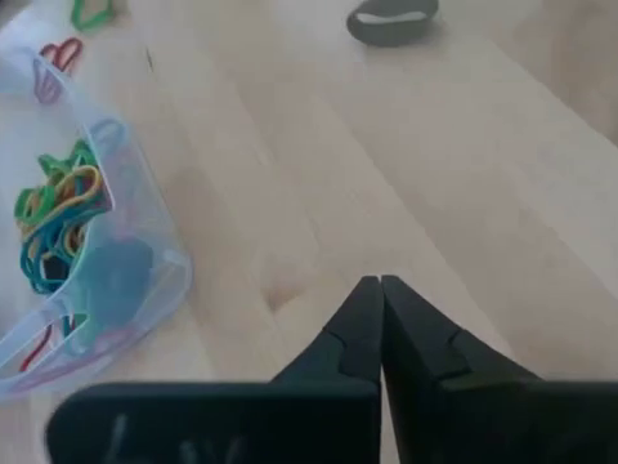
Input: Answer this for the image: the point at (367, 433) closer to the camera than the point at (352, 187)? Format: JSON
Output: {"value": true}
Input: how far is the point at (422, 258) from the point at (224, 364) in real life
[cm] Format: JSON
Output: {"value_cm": 12.4}
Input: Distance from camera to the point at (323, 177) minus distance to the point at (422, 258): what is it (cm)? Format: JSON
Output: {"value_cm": 4.2}
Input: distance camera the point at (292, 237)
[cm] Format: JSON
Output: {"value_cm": 24.3}
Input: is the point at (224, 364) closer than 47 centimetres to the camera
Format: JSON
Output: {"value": true}
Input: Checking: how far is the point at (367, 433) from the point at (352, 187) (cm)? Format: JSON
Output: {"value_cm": 20.7}
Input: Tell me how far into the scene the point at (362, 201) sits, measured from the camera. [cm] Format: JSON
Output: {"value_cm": 23.0}
